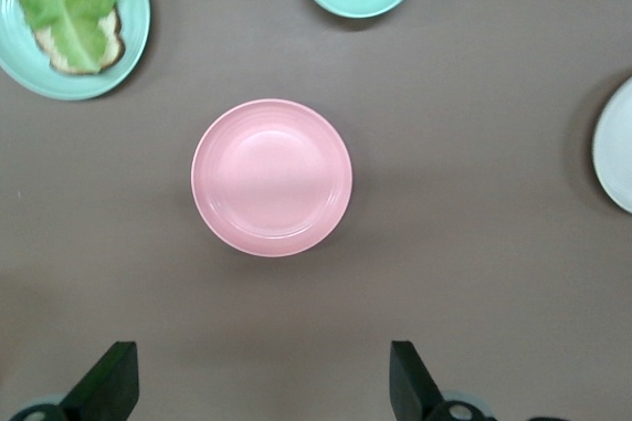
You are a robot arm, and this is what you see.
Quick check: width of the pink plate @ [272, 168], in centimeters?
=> ~19.8 cm.
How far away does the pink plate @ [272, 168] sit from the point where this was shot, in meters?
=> ~0.547 m.
